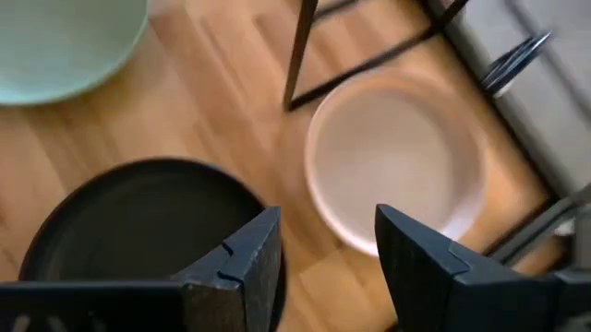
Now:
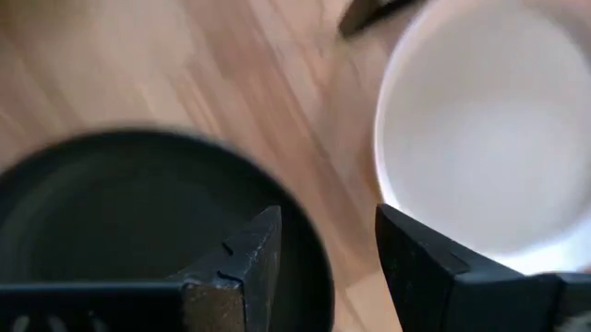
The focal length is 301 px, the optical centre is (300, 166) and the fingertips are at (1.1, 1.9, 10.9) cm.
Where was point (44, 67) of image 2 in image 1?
[106, 128]
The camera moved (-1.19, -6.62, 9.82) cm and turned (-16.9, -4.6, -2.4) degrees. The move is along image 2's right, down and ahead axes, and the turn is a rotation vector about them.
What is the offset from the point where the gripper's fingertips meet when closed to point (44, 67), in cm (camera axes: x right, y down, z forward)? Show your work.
Match in image 1: (106, 128)
Lens distortion: small
Corrected for the turn = (106, 128) rotated by (16.9, 4.6, 2.4) degrees = (127, 27)
Parallax in x = 127 - 44 = 83 px
Pixels from centre = 127 - 300 = -173 px
Depth = (focal length × move right - pixels from centre × move ahead) / parallax = (301 × (-1.19) - (-173) × 9.82) / 83 = (-358.19 - (-1698.86)) / 83 = 1340.67 / 83 = 16.2 cm
Right of the camera ≈ -14.0 cm
Down from the camera ≈ -5.4 cm
Offset = (right, down, depth) - fingertips = (-14.0, -5.4, 16.2) - (1.1, 1.9, 10.9) = (-15.1, -7.3, 5.3) cm
Is that point where the fingertips would close? no
